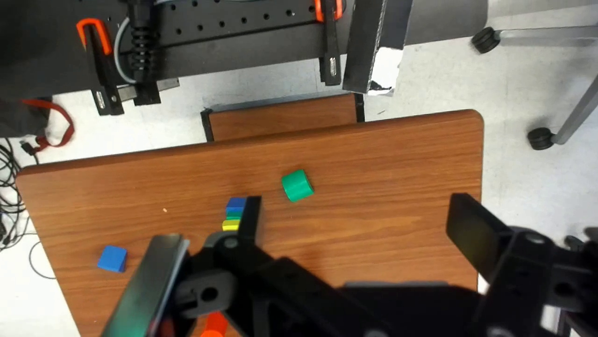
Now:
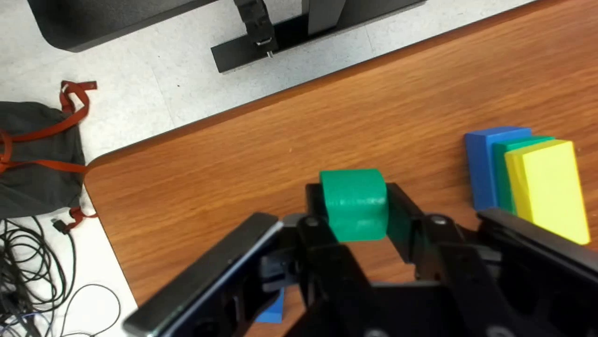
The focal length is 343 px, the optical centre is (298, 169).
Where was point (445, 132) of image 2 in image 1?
[222, 194]
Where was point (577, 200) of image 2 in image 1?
hidden
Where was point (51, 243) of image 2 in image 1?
[19, 159]
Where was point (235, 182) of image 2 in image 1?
[102, 198]
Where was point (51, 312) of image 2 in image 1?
[16, 214]
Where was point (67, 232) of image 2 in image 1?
[33, 154]
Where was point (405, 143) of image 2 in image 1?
[199, 195]
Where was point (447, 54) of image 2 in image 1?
[226, 154]
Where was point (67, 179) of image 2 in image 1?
[35, 113]
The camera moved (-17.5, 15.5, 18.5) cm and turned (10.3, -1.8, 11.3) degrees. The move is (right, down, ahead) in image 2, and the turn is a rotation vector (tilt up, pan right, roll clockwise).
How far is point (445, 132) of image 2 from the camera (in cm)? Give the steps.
Same point in image 1: (222, 194)
Lens distortion: small
Without the rotation = (222, 194) rotated by (-10.3, 1.8, -11.3) degrees = (244, 271)
Disparity in x = 244 - 445 = -201 px
Pixels from centre = 244 - 298 = -54 px
Depth = (focal length * move right - pixels from centre * move ahead) / disparity = (343 * (-17.5) - (-54) * 18.5) / (-201) = (-6002.5 - (-999)) / (-201) = -5003.5 / (-201) = 24.9 cm
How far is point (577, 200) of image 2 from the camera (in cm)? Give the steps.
Same point in image 1: hidden, so can't triangulate
Depth by eye ~ 19.2 cm
